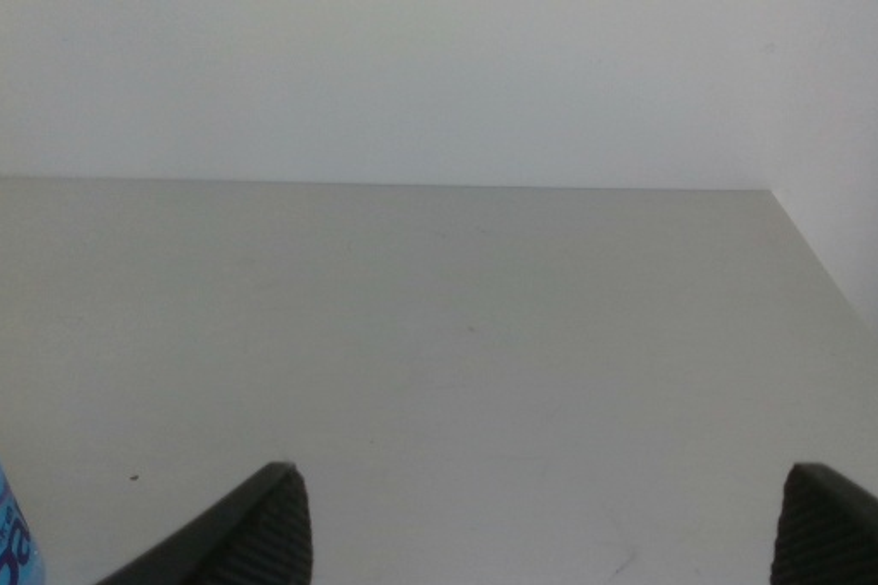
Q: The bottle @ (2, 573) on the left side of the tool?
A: yes
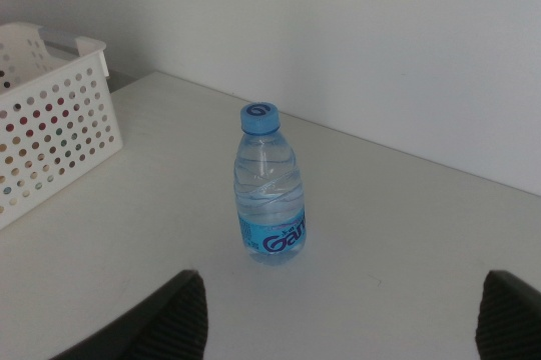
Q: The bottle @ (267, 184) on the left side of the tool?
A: yes
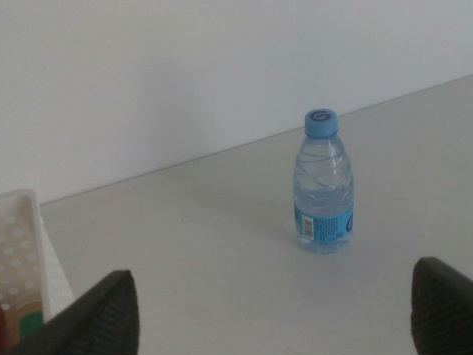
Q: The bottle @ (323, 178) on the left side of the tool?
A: no
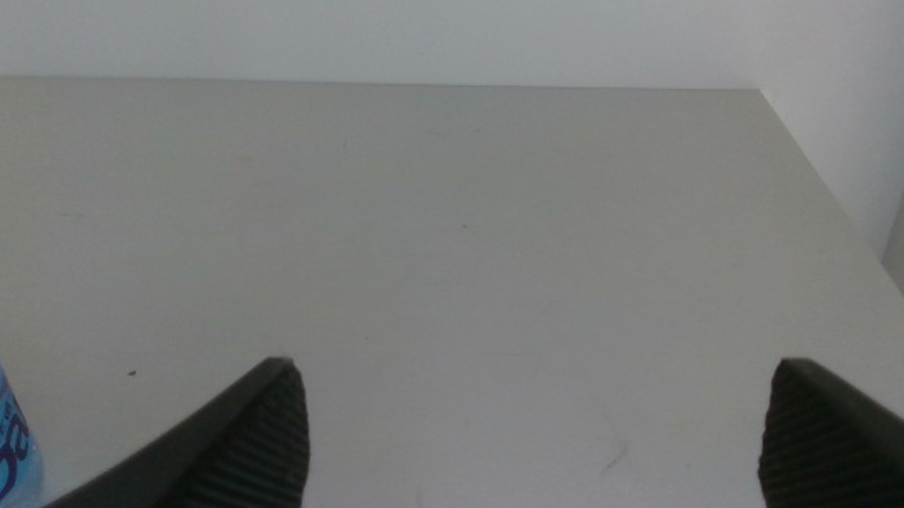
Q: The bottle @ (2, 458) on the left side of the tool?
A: yes
